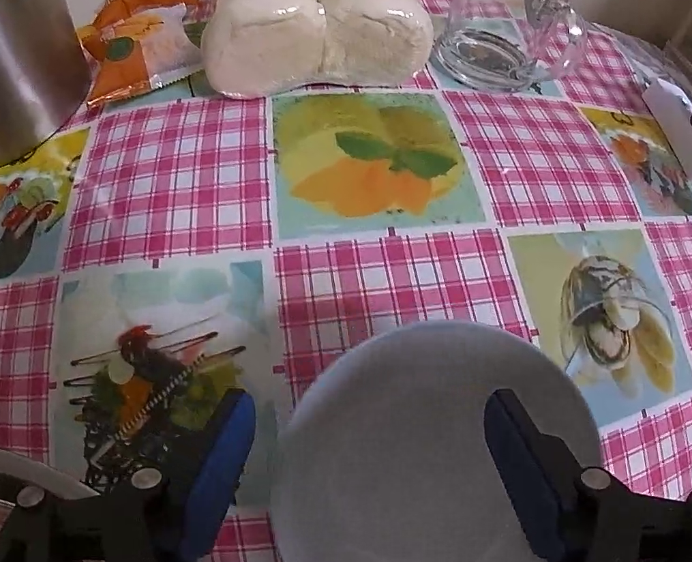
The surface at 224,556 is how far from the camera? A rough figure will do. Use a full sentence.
Along the camera's viewing axis, the surface at 224,556 is 14 cm out.
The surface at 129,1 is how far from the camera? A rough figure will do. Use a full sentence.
Along the camera's viewing axis, the surface at 129,1 is 25 cm out.
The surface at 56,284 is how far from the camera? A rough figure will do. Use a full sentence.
Along the camera's viewing axis, the surface at 56,284 is 19 cm out.
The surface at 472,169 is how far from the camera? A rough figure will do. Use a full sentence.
Along the camera's viewing axis, the surface at 472,169 is 24 cm out.
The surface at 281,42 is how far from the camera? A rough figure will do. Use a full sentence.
Along the camera's viewing axis, the surface at 281,42 is 22 cm out.
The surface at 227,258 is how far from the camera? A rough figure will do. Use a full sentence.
Along the camera's viewing axis, the surface at 227,258 is 20 cm out.
